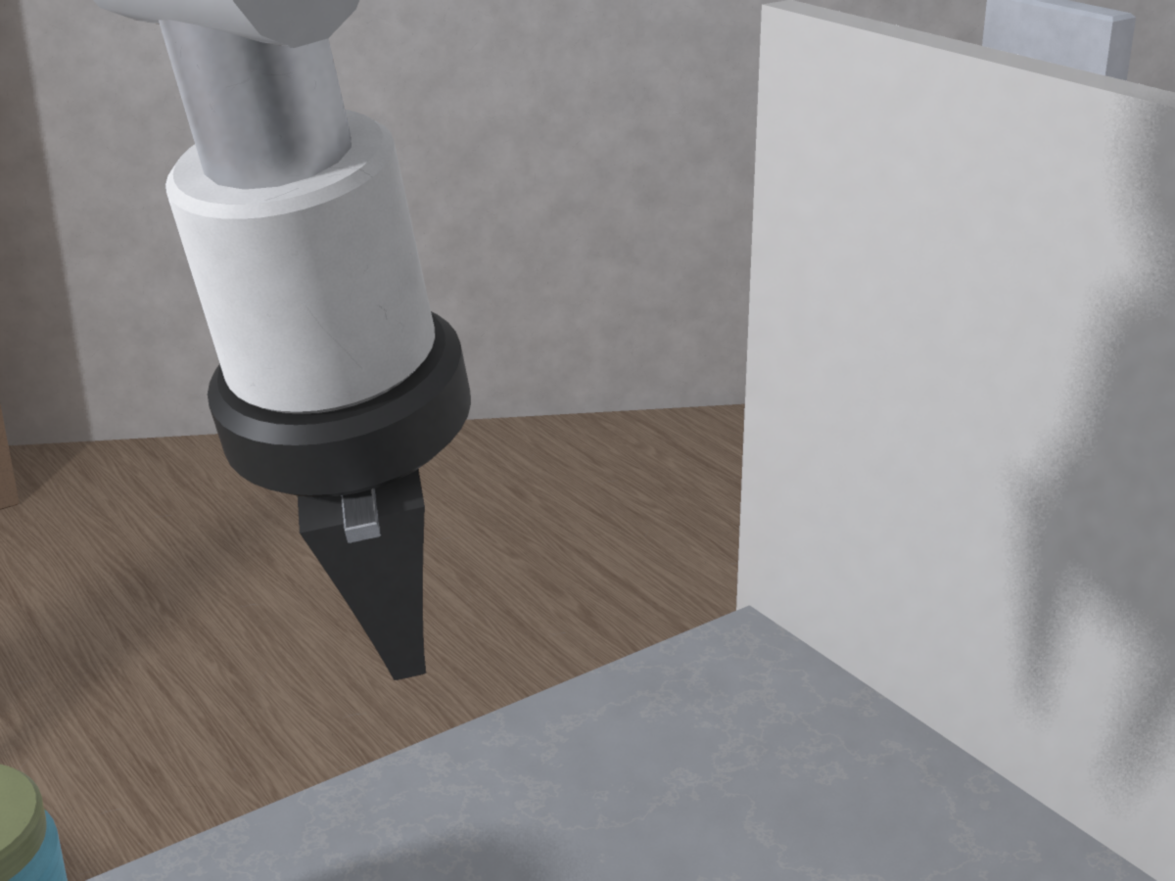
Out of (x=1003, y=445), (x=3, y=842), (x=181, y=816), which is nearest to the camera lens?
(x=3, y=842)

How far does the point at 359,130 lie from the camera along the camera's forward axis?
1.593 feet

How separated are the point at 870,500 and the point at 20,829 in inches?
18.24

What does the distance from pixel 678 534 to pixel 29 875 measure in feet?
6.393

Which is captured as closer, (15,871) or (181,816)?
(15,871)

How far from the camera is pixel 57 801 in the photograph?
1959 mm

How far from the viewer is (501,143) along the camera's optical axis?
268.5 centimetres

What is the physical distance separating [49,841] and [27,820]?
0.020 m

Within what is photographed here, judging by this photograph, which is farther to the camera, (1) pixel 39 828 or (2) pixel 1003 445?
(2) pixel 1003 445

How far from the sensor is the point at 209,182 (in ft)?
1.540

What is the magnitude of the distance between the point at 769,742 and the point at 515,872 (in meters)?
0.167

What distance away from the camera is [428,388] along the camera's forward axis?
0.504m

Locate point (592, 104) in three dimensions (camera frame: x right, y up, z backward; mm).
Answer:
(9, 565, -2673)

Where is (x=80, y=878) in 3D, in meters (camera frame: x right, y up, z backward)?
(-0.585, -0.505, -1.836)

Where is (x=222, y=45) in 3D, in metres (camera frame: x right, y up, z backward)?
(-0.100, 0.108, -0.436)

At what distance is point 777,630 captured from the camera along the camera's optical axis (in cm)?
95.8

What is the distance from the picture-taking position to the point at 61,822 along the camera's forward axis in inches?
75.72

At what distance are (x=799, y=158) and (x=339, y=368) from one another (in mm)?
417

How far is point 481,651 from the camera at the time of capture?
7.357 feet

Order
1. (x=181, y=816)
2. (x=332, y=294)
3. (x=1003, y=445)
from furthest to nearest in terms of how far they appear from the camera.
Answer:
(x=181, y=816), (x=1003, y=445), (x=332, y=294)

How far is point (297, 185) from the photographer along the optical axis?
1.510 ft

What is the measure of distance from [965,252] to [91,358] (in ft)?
7.446
